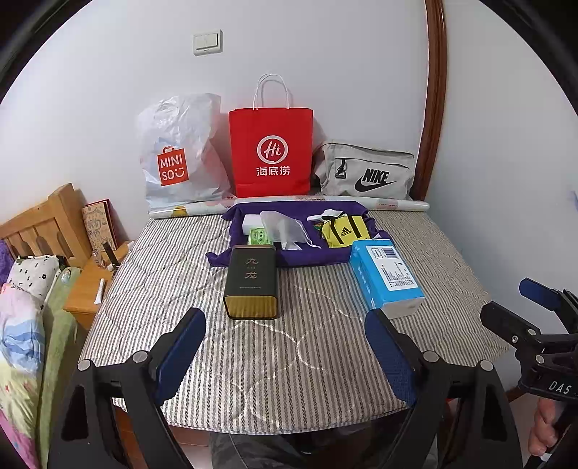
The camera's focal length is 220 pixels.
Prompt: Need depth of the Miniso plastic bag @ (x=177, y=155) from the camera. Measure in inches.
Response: Roughly 19.1 inches.

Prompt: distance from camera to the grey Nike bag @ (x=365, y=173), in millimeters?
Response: Depth: 607 millimeters.

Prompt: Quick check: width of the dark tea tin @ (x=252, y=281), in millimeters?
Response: That'd be about 79 millimeters.

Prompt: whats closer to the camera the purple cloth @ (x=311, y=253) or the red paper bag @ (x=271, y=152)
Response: The purple cloth, it seems.

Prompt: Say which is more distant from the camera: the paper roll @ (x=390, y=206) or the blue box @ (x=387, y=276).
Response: The more distant is the paper roll.

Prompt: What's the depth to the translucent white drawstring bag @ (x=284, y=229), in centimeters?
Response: The depth is 48.6 centimeters.

